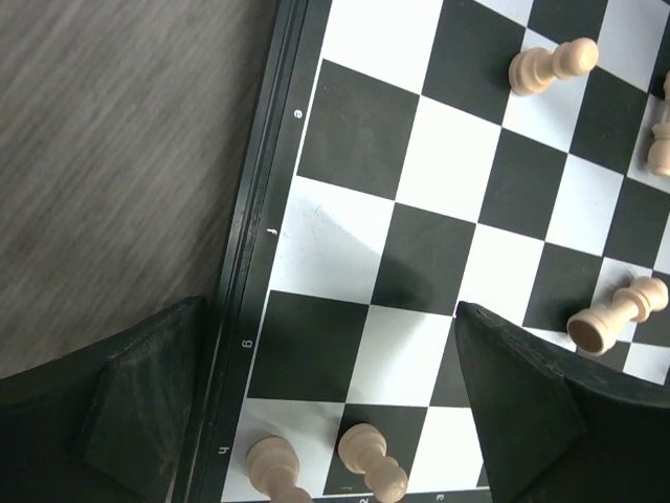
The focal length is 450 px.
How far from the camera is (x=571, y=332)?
18.8cm

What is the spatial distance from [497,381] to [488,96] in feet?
0.331

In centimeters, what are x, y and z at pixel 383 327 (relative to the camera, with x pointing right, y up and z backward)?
(1.7, -2.6, -15.8)

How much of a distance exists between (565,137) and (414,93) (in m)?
0.070

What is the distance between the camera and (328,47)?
0.445 feet

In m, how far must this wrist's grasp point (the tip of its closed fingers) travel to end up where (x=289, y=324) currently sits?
0.014

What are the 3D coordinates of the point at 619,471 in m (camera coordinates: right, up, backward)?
(0.041, -0.031, -0.064)

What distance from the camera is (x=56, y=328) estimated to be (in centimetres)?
13.6

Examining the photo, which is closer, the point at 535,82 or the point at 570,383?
the point at 570,383

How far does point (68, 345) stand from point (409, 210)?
0.383 ft

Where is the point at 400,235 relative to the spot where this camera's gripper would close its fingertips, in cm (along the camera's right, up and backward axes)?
(2.5, 2.4, -0.6)

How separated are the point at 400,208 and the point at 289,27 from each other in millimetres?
66

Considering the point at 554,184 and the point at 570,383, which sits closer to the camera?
the point at 570,383

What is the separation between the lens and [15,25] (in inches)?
4.73

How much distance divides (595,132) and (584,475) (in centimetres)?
15.2

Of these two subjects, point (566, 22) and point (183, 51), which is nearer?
point (183, 51)

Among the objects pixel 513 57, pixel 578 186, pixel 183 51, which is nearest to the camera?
pixel 183 51

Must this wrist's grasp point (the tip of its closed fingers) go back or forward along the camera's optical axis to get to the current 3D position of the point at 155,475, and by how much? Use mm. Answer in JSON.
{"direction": "back", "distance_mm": 41}

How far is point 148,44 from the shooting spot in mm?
133

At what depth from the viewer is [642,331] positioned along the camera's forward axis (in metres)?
0.211

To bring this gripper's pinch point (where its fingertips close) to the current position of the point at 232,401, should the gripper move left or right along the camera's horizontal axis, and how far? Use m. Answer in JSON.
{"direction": "left", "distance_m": 0.030}

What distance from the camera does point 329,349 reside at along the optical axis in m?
0.152

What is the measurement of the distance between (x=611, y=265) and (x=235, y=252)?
163mm

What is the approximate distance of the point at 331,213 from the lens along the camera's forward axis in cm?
14.5

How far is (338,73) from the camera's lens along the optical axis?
0.138 m

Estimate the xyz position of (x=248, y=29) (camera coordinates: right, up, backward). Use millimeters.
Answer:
(-27, 70, -143)

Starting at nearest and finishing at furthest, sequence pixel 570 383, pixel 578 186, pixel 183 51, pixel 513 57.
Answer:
pixel 570 383
pixel 183 51
pixel 513 57
pixel 578 186
